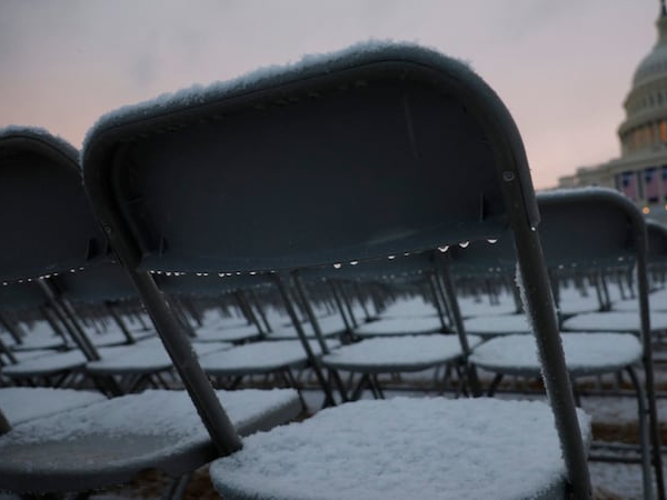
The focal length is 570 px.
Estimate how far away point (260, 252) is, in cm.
67.6
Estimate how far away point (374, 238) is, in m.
0.633
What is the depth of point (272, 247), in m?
0.669
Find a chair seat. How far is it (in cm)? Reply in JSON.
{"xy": [574, 347], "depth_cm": 133.0}
